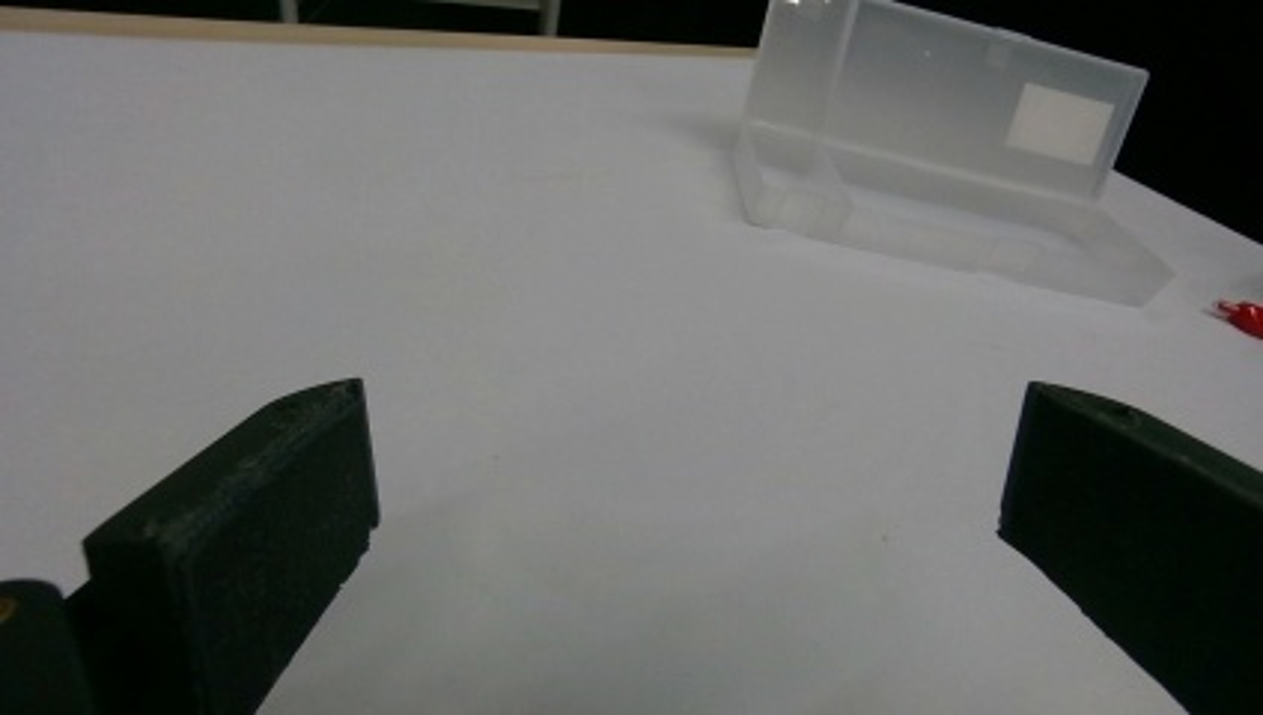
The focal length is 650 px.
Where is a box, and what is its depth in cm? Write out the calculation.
Location: (939, 135)
Edge pixels: (748, 96), (1106, 177)
Size in pixels = √((1106 − 748)² + (177 − 96)²) = 367 px
True size ≈ 21.4 cm
Distance from the camera = focal length × true size / size in pixels = 650 × 21.4 / 367 = 37.9 cm
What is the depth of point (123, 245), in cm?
20.6
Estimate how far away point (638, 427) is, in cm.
19.0
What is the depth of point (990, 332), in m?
0.27
